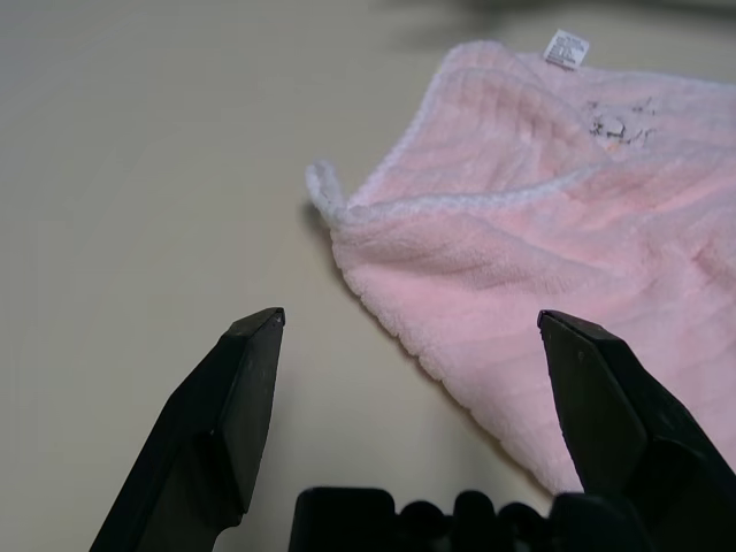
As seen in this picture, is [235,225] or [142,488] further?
[235,225]

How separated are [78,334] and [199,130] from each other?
0.16m

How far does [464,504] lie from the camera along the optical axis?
0.06 metres

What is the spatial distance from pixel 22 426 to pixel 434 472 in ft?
0.56

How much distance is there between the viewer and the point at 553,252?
0.735 ft

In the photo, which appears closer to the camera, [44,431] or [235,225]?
[44,431]

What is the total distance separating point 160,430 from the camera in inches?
3.01

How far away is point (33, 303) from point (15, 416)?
62 millimetres

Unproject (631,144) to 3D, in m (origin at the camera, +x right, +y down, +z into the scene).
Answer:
(0.160, -0.084, 0.272)

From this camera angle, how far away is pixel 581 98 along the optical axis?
0.30 metres

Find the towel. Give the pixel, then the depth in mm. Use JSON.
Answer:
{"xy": [553, 231], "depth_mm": 232}

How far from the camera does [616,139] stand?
276 mm

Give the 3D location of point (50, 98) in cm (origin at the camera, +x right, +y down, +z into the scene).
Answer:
(-25.0, -14.5, 35.3)

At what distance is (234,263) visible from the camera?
234mm

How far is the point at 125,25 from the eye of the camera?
0.43 meters

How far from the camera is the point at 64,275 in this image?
238mm

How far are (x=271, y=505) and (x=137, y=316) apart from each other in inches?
4.48

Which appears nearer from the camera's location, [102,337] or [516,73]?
[102,337]
